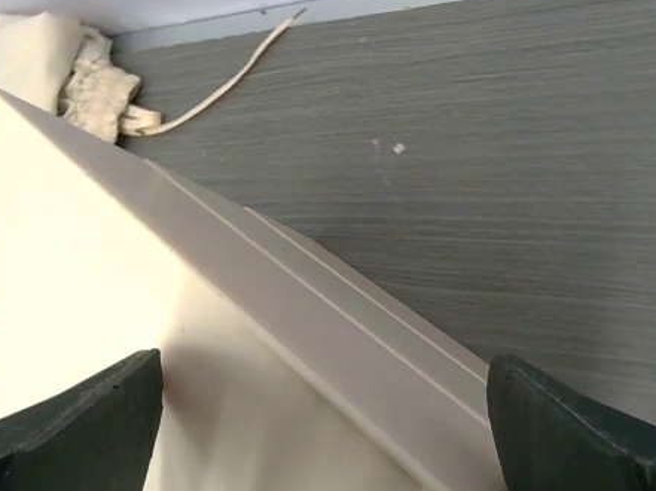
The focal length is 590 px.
Question: Tell which is farther away: the spot at (x=73, y=220) or the spot at (x=622, y=188).
Answer: Given the spot at (x=73, y=220) and the spot at (x=622, y=188), the farther one from the lens is the spot at (x=622, y=188).

Question: Tell which is farther away: the spot at (x=189, y=371) or the spot at (x=588, y=320).
Answer: Given the spot at (x=189, y=371) and the spot at (x=588, y=320), the farther one from the lens is the spot at (x=588, y=320).

Question: Tell which is farther away: the spot at (x=653, y=201) or the spot at (x=418, y=203).
Answer: Given the spot at (x=653, y=201) and the spot at (x=418, y=203), the farther one from the lens is the spot at (x=418, y=203).

Question: So how far is the spot at (x=622, y=188) from the spot at (x=588, y=320), in meters?
Answer: The Euclidean distance from the spot at (x=622, y=188) to the spot at (x=588, y=320) measures 0.077 metres.

Question: Could you tell me how far apart the spot at (x=189, y=371) and the spot at (x=653, y=201) really are, in meters?
Answer: The estimated distance from the spot at (x=653, y=201) to the spot at (x=189, y=371) is 0.280 metres.

Question: How far off is the spot at (x=73, y=220) from the spot at (x=418, y=203), in meters?
Answer: The spot at (x=418, y=203) and the spot at (x=73, y=220) sit about 0.246 metres from each other.

